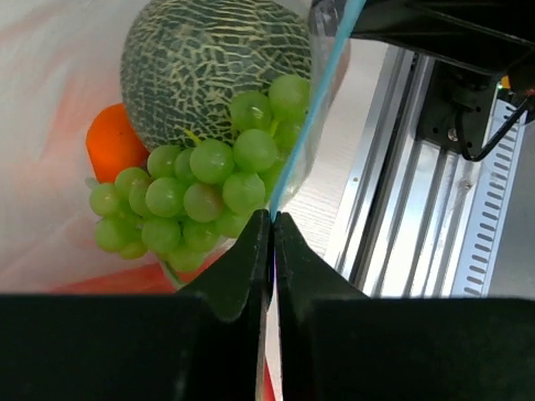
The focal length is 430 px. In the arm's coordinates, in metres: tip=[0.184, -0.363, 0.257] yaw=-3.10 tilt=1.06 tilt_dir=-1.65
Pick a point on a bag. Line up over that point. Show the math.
Bag: pixel (30, 24)
Where the gripper would land: (222, 236)
Offset right in the image ≈ -0.176 m
Offset up in the image ≈ 0.182 m
Image right, in the arm's axes = (cos(yaw), sin(yaw)) = (cos(-3.10), sin(-3.10)) = (-0.999, -0.042)
Image up, in the arm's axes = (-sin(yaw), cos(yaw)) = (0.042, -0.999)
Move = offset right × image right + offset up × image up = -0.176 × (-0.999, -0.042) + 0.182 × (0.042, -0.999) = (0.183, -0.174) m
New position = tip + move = (0.184, -0.363) + (0.183, -0.174) = (0.367, -0.537) m
Distance to move = √(0.183² + (-0.174)²) = 0.253 m
Already lined up (within 0.02 m)? 0.253 ≥ 0.02, so no
